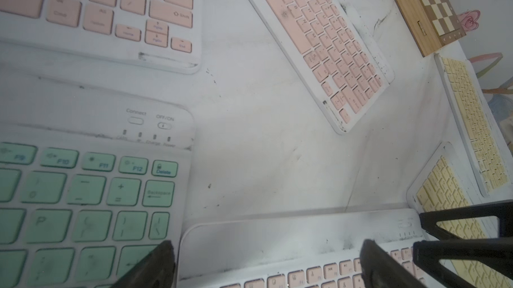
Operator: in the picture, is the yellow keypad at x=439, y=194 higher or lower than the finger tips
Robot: higher
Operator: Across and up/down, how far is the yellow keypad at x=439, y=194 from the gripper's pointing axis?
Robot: right 8.9 inches, down 3.2 inches
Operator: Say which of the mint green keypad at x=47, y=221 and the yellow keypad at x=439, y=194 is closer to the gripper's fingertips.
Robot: the mint green keypad
